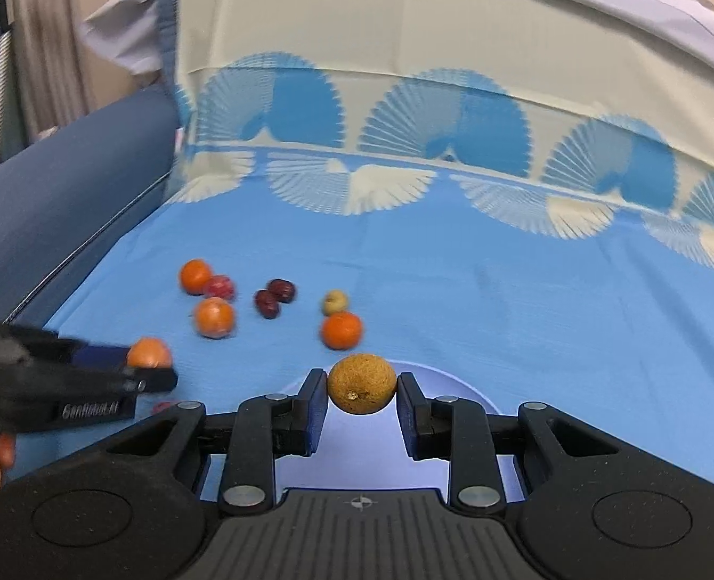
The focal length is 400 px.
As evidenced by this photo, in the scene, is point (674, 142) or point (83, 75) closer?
point (674, 142)

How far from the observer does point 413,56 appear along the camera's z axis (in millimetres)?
525

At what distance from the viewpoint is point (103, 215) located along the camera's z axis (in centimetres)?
46.0

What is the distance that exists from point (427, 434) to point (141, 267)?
46.6cm

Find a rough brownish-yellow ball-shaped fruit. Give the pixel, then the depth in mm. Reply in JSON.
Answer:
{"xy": [362, 383], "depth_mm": 136}

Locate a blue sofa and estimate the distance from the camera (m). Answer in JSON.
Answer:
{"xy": [46, 186], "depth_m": 0.370}

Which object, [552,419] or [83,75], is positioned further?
[83,75]

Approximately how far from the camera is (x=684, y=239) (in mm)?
486

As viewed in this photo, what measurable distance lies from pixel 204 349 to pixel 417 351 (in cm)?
20.1

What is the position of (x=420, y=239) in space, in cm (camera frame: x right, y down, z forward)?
(7.8, -6.3, 48.7)

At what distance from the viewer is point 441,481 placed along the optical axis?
257 mm

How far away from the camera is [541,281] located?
16.66 inches

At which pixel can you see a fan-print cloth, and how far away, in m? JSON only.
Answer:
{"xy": [419, 260], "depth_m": 0.456}

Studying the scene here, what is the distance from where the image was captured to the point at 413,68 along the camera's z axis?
1.755ft

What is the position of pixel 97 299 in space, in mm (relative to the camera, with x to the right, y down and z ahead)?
(-311, 11, 407)

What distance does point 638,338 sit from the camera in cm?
34.8

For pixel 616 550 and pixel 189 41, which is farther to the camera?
pixel 189 41

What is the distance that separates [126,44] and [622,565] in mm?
885

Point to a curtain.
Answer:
[19,37]

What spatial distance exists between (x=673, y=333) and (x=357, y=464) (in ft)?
1.221

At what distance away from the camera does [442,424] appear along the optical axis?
0.100 meters
